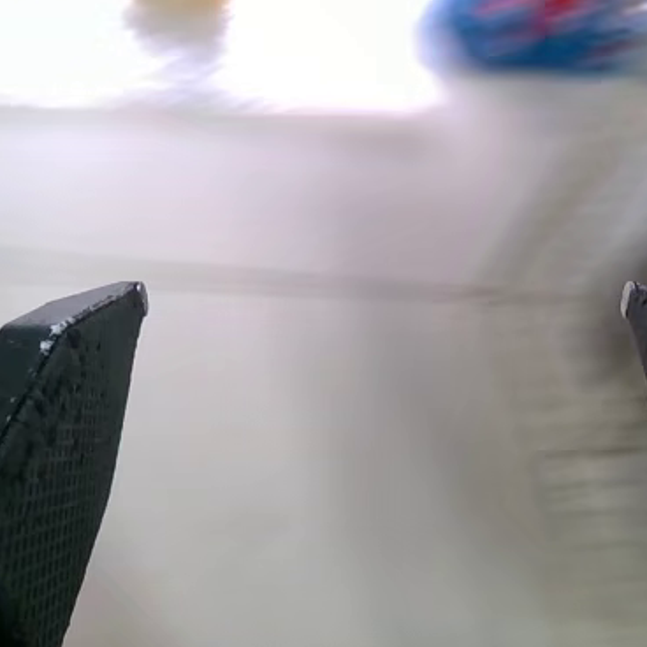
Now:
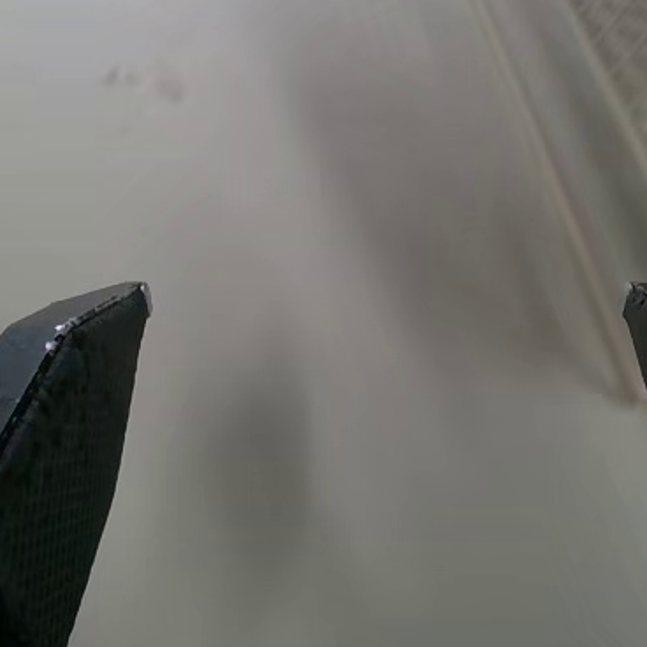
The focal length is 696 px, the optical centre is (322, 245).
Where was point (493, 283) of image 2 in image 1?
out of view
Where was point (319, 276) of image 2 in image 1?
out of view
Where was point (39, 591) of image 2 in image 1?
on the gripper
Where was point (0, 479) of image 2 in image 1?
on the gripper
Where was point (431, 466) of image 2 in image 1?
out of view
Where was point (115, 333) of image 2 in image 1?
on the gripper
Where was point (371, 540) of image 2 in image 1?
out of view
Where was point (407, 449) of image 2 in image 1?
out of view
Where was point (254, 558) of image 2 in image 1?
out of view
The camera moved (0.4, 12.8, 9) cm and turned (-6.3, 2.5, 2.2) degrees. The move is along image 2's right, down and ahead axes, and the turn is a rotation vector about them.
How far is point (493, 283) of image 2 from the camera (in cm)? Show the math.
Same point in image 1: out of view, so can't triangulate
Depth by eye ~ 16.9 cm
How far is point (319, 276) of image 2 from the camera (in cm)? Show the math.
Same point in image 1: out of view, so can't triangulate
Depth by eye ~ 15.6 cm
